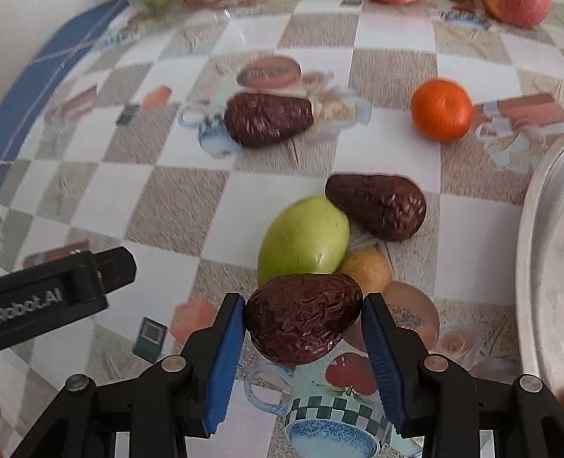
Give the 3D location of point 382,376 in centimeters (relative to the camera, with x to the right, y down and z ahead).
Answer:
(2.8, 4.3, 8.5)

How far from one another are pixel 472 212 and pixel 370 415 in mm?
122

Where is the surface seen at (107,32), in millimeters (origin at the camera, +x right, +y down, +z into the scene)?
(-269, -291, 382)

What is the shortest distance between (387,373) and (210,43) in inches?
12.27

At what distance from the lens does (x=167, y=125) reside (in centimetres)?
24.6

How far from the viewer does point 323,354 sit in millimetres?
115

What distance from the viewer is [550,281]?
0.136m

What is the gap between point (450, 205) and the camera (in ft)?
0.556

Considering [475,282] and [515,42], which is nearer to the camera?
[475,282]

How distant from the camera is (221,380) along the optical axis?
0.079 m

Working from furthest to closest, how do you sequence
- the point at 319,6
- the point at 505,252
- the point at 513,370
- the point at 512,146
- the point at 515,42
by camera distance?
the point at 319,6 > the point at 515,42 > the point at 512,146 > the point at 505,252 > the point at 513,370

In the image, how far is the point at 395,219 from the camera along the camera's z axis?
5.82 inches

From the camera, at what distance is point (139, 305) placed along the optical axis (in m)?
0.187

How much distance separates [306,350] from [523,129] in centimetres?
20.0

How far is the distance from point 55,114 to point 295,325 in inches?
15.09

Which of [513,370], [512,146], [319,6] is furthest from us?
[319,6]

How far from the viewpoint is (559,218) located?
0.145 meters

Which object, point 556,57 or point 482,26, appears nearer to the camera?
point 556,57

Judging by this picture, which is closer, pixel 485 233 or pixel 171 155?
pixel 485 233

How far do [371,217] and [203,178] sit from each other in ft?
0.383

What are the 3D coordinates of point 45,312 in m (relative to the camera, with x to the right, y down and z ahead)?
(-0.075, 0.027, 0.083)

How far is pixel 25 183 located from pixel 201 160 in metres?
0.228

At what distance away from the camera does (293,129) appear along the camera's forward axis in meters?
0.200
